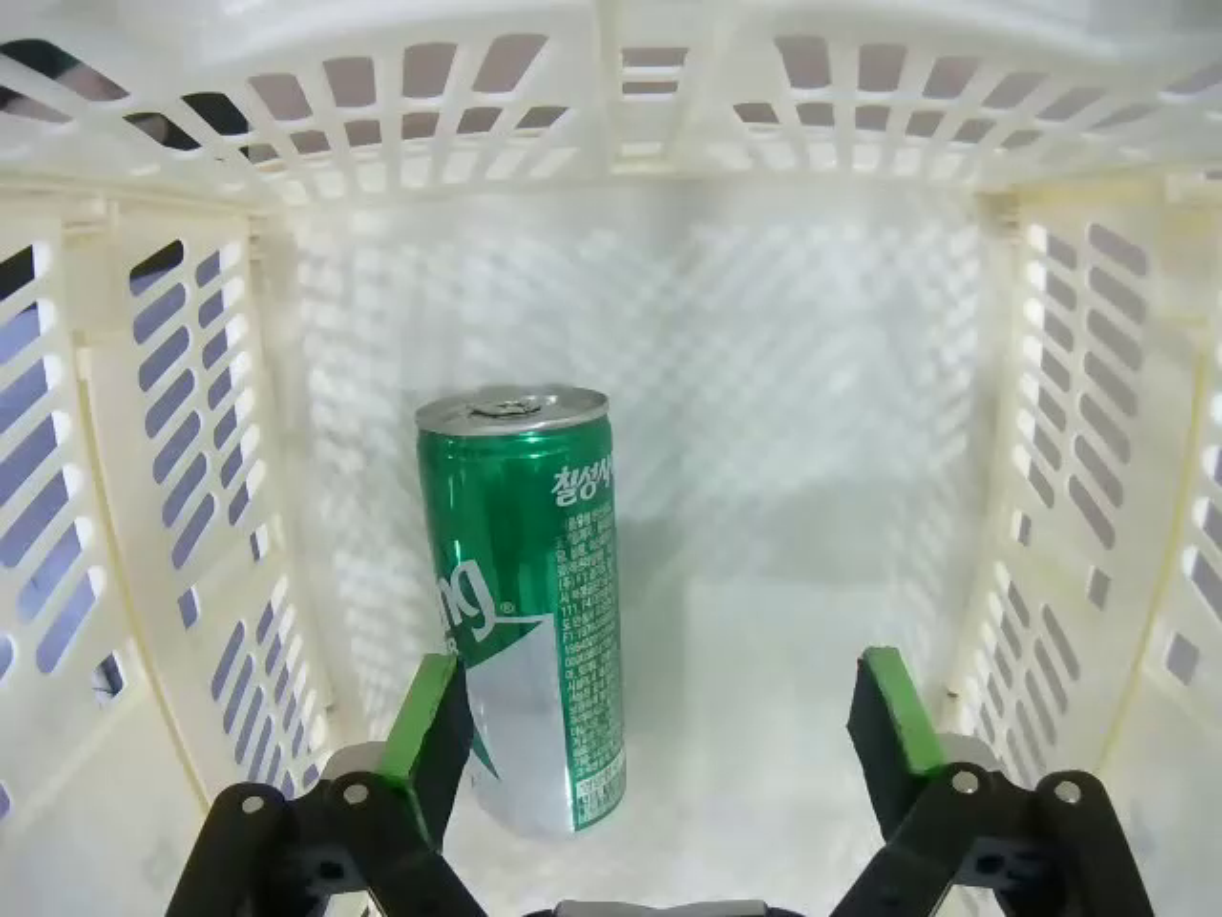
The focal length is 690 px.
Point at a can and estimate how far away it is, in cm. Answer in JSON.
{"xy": [516, 459], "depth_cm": 15.6}
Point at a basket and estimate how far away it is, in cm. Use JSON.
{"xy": [875, 262], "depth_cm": 19.0}
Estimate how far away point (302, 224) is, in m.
0.187
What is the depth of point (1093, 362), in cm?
14.8
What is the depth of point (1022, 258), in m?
0.179
